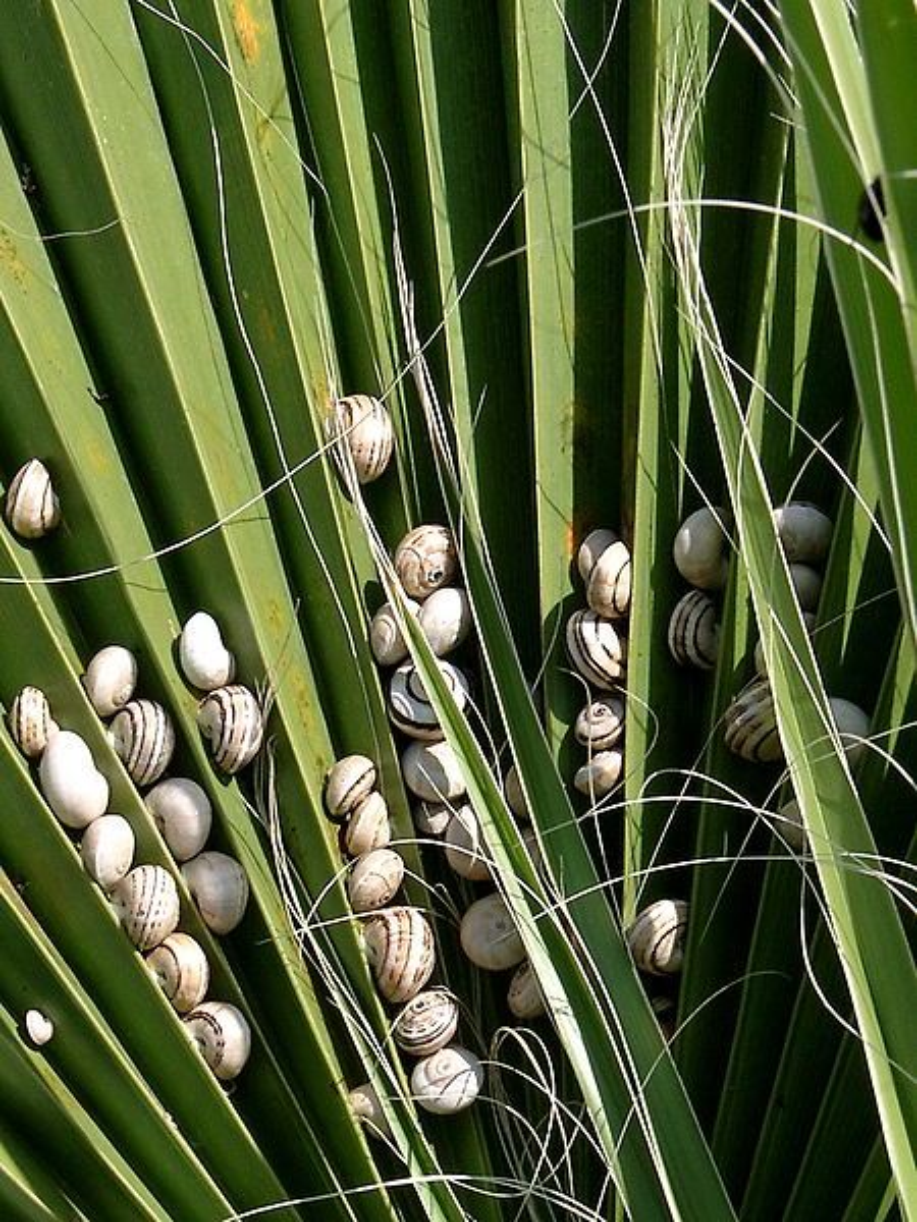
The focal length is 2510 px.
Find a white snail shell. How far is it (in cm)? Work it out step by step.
Position in the image: (72, 781)
Opposite edges: (58, 732), (86, 825)
Size in pixels = √((86 - 58)² + (825 - 732)²) = 97 px
Physical size ≈ 1.8 cm
Depth = focal length × physical size / size in pixels = 2510 × 1.8 / 97 = 46.6 cm
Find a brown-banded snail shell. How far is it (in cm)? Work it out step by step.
Position in the image: (400, 952)
Opposite edges: (394, 909), (404, 1001)
Size in pixels = √((404 - 394)² + (1001 - 909)²) = 93 px
Physical size ≈ 1.6 cm
Depth = focal length × physical size / size in pixels = 2510 × 1.6 / 93 = 43.2 cm
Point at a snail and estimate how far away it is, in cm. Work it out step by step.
Position in the image: (147, 905)
Opposite edges: (143, 866), (149, 950)
Size in pixels = √((149 - 143)² + (950 - 866)²) = 84 px
Physical size ≈ 1.5 cm
Depth = focal length × physical size / size in pixels = 2510 × 1.5 / 84 = 44.8 cm
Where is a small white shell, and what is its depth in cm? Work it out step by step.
Position in the image: (217, 889)
Opposite edges: (204, 854), (231, 931)
Size in pixels = √((231 - 204)² + (931 - 854)²) = 82 px
Physical size ≈ 1.5 cm
Depth = focal length × physical size / size in pixels = 2510 × 1.5 / 82 = 45.9 cm
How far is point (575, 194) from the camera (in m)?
0.46
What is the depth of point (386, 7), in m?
0.47
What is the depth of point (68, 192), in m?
0.46
